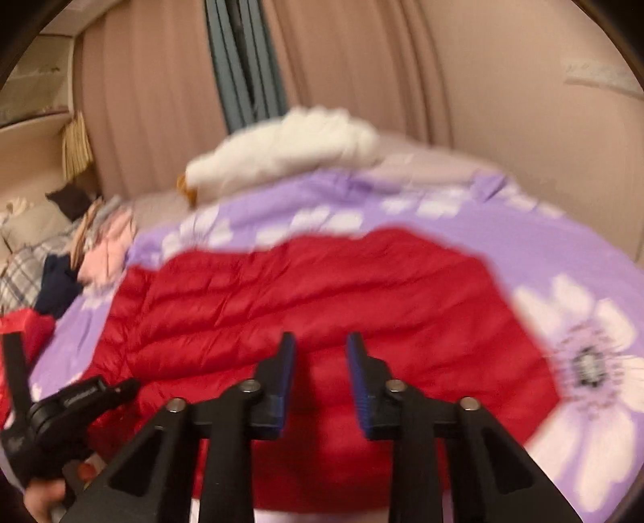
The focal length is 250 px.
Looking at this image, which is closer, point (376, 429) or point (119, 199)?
point (376, 429)

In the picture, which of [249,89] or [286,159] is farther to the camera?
[249,89]

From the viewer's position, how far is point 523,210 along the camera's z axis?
1.168 ft

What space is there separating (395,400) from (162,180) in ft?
5.319

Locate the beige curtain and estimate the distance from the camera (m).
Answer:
(362,81), 1.009 m

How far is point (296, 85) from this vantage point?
3.267 ft

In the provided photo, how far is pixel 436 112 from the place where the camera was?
109.9 centimetres

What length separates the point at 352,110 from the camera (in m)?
1.103

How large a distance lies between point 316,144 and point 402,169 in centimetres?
21.2

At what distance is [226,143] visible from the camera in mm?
604

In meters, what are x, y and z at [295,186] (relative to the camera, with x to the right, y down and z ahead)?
(-0.058, -0.204, 0.532)

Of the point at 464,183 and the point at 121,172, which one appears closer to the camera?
the point at 464,183

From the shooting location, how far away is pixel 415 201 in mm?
474

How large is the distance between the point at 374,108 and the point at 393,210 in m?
1.015

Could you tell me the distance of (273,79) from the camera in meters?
0.966

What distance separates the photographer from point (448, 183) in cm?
50.3

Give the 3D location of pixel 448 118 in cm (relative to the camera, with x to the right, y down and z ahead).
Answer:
(76.4, -94.6, 111.5)

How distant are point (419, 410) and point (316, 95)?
1392 mm

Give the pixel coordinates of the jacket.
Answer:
(322, 290)
